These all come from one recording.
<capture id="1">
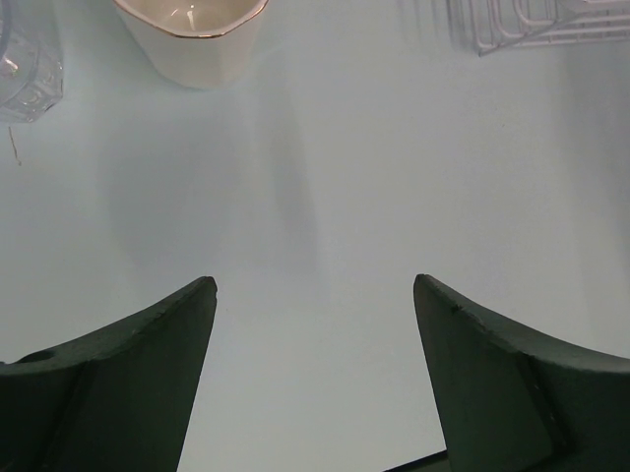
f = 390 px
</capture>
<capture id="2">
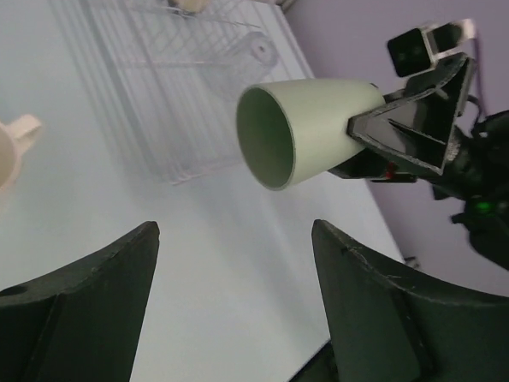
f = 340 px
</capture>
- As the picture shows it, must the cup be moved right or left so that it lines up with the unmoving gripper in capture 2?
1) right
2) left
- 2
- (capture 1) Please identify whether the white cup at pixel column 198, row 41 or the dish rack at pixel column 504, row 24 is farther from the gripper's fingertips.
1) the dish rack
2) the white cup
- 1
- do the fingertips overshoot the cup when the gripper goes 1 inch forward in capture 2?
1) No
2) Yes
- 1
